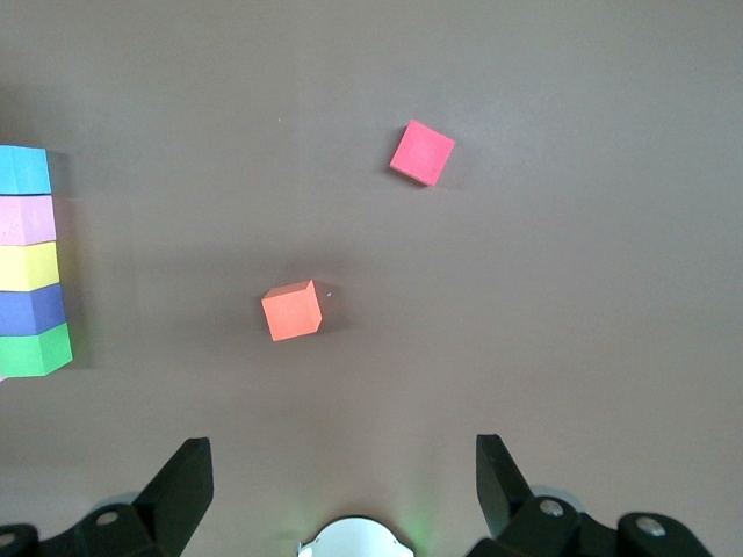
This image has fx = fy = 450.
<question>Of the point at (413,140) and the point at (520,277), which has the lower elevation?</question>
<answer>point at (520,277)</answer>
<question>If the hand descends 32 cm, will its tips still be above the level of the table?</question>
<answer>yep</answer>
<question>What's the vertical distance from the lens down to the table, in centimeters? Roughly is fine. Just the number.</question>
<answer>63</answer>
